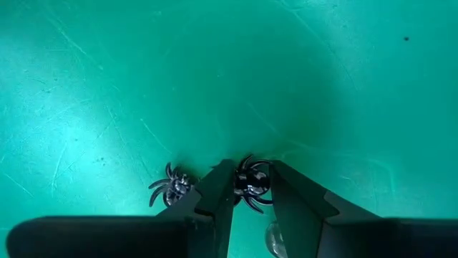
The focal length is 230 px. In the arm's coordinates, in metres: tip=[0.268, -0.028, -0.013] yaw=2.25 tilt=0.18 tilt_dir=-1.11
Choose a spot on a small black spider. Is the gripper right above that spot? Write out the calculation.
Small black spider: at (252, 179)
Going straight down, the gripper lands at: (254, 169)
Error right in the picture ≈ 0.001 m
Error up in the picture ≈ 0.001 m
Picture right, in the arm's axes = (cos(yaw), sin(yaw)) = (cos(2.25), sin(2.25)) = (-0.628, 0.778)
Picture up, in the arm's axes = (-sin(yaw), cos(yaw)) = (-0.778, -0.628)
Move = error right × picture right + error up × picture up = 0.001 × (-0.628, 0.778) + 0.001 × (-0.778, -0.628) = (-0.001, 0.000) m
Target = tip + move = (0.268, -0.028) + (-0.001, 0.000) = (0.267, -0.028) m
Length of the move = √((-0.001)² + 0.000²) = 0.001 m
Lined up (within 0.02 m)? 0.001 < 0.02, so yes
